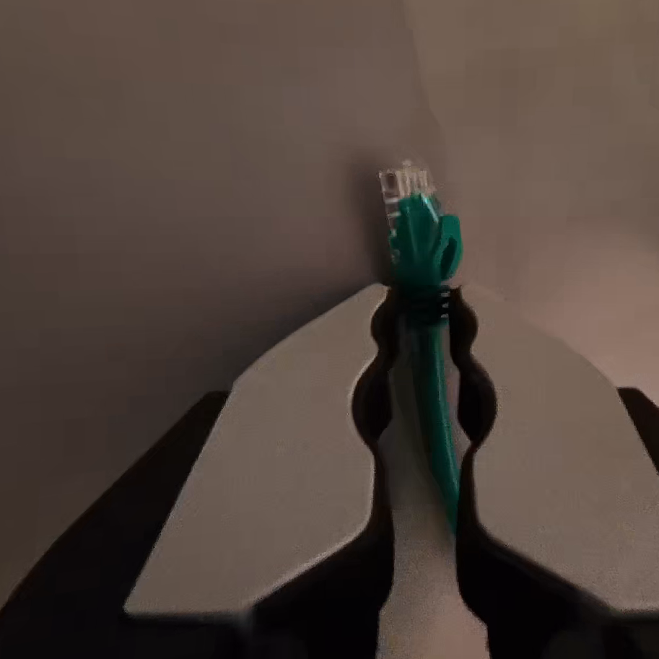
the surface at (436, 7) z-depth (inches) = 5.8
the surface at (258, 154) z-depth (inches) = 5.7
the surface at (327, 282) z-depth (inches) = 5.8
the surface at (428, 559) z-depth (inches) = 5.8
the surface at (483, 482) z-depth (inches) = 3.0
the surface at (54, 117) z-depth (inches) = 5.6
